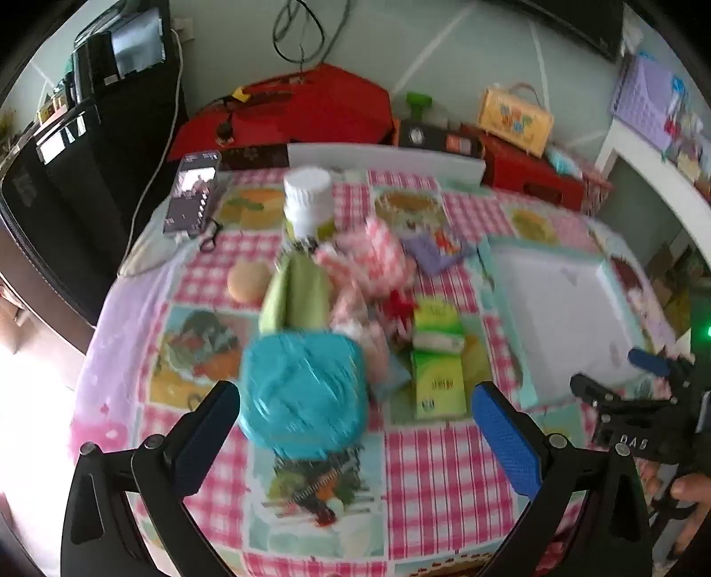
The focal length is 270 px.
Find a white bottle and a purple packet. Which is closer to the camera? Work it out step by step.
White bottle: at (309, 200), depth ≈ 25.8 cm
Purple packet: at (433, 251), depth ≈ 32.6 cm
Depths: 25.8 < 32.6
Closer: white bottle
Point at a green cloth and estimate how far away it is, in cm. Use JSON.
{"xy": [296, 293], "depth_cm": 24.1}
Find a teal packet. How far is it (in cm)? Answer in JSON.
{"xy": [305, 393], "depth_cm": 15.3}
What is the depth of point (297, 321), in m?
0.24
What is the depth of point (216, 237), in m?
0.34
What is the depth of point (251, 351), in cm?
17.0
